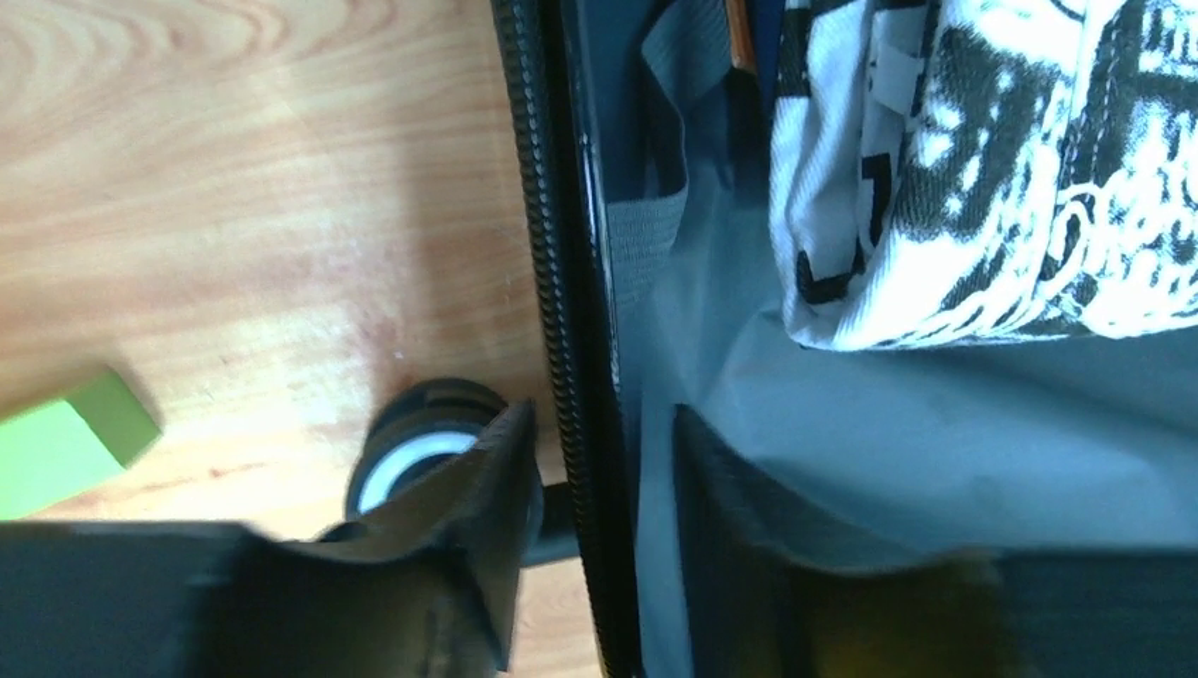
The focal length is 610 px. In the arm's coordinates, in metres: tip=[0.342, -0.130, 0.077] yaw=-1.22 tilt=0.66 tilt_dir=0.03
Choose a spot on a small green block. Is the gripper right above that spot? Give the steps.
Small green block: at (72, 441)
Spot straight below the gripper: (559, 345)
Gap right in the image: about -0.135 m
Gap up in the image: about -0.013 m
Image right, in the arm's axes = (cos(yaw), sin(yaw)) = (cos(-1.22), sin(-1.22)) = (0.344, -0.939)
Image up, in the arm's axes = (-sin(yaw), cos(yaw)) = (0.939, 0.344)
Move = gap right * image right + gap up * image up = -0.135 * (0.344, -0.939) + (-0.013) * (0.939, 0.344) = (-0.059, 0.122) m
Target = tip + move = (0.342, -0.130) + (-0.059, 0.122) = (0.283, -0.008) m
Distance to move = sqrt((-0.059)^2 + 0.122^2) = 0.136 m
Lined up (within 0.02 m)? 0.136 >= 0.02, so no
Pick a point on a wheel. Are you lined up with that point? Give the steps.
Wheel: at (425, 427)
Spot straight below the gripper: (559, 345)
Gap right in the image: about -0.043 m
Gap up in the image: about -0.008 m
Image right, in the arm's axes = (cos(yaw), sin(yaw)) = (cos(-1.22), sin(-1.22)) = (0.344, -0.939)
Image up, in the arm's axes = (-sin(yaw), cos(yaw)) = (0.939, 0.344)
Move = gap right * image right + gap up * image up = -0.043 * (0.344, -0.939) + (-0.008) * (0.939, 0.344) = (-0.022, 0.038) m
Target = tip + move = (0.342, -0.130) + (-0.022, 0.038) = (0.320, -0.092) m
Distance to move = sqrt((-0.022)^2 + 0.038^2) = 0.044 m
Lined up (within 0.02 m)? 0.044 >= 0.02, so no
